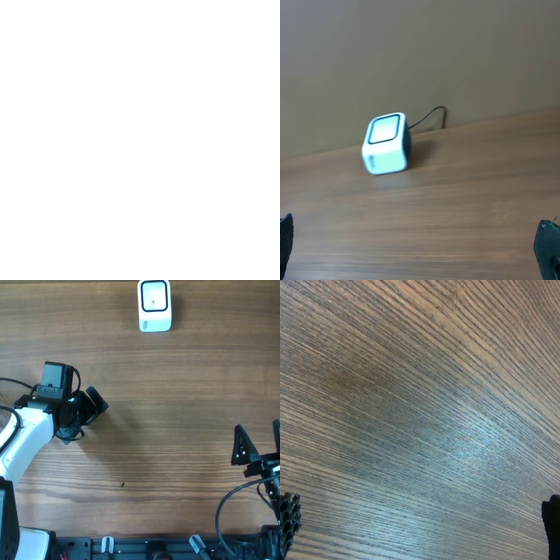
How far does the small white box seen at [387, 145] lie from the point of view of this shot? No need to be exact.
approximately 510 mm
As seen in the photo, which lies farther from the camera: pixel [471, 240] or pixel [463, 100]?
pixel [463, 100]
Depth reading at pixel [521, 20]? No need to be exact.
approximately 504 mm
